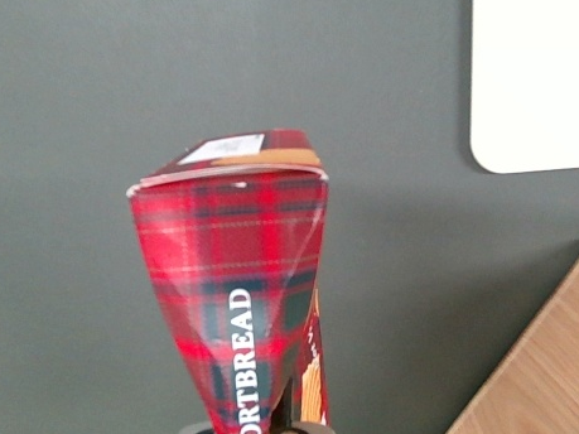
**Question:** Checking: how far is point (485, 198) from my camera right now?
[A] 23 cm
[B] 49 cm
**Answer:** [B]

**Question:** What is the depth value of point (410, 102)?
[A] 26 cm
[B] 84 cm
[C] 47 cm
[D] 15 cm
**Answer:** [C]

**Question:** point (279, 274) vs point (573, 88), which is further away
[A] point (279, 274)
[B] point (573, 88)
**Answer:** [B]

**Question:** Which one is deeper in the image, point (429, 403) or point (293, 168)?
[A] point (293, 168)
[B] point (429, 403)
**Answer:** [B]

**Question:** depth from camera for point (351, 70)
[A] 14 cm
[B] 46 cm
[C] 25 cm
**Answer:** [B]

